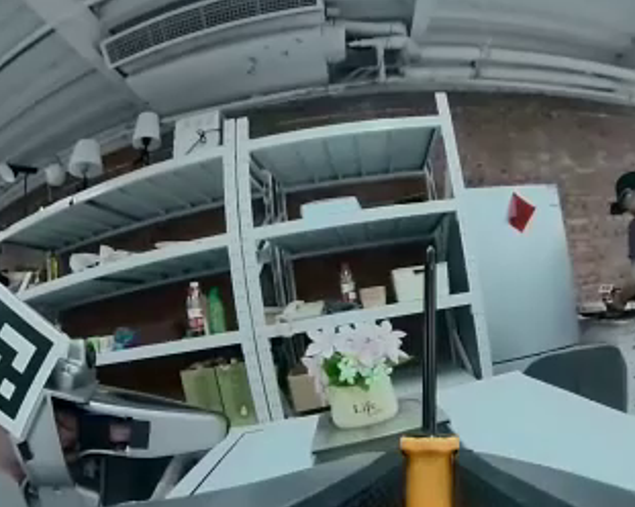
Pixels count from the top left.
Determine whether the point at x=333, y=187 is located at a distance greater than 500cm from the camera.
no
